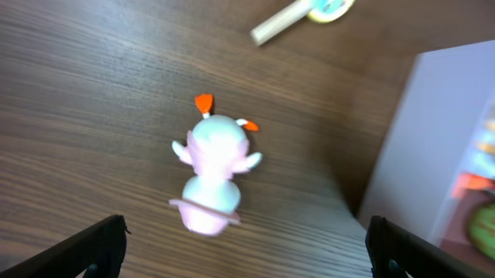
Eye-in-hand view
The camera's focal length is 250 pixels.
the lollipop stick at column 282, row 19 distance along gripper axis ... 17.4 cm
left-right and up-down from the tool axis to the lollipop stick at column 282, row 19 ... right by 3.0 cm, then up by 7.0 cm
